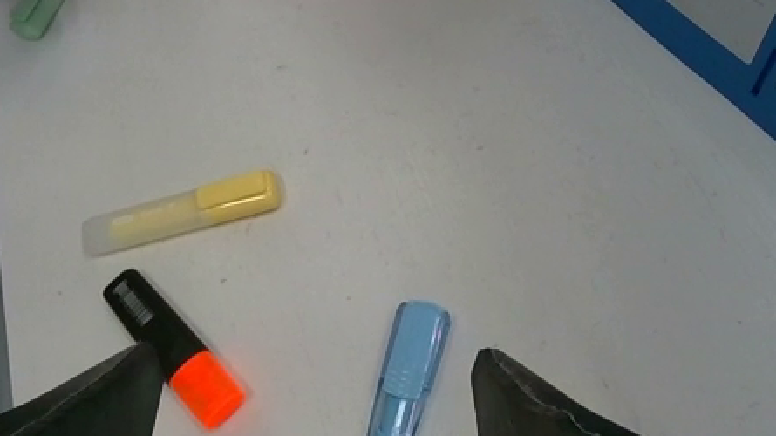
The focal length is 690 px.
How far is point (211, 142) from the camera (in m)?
0.42
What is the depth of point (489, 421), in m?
0.14
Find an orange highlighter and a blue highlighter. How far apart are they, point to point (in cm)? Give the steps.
Orange highlighter: at (206, 388), depth ≈ 34.1 cm
Blue highlighter: at (419, 335), depth ≈ 33.1 cm
Gap in the image plane ≈ 10.8 cm
Depth gap = 34.1 − 33.1 = 1.0 cm
Distance = √(gap in the image plane² + depth gap²) = √(10.8² + 1.0²) = 10.8 cm
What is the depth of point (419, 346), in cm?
32.8
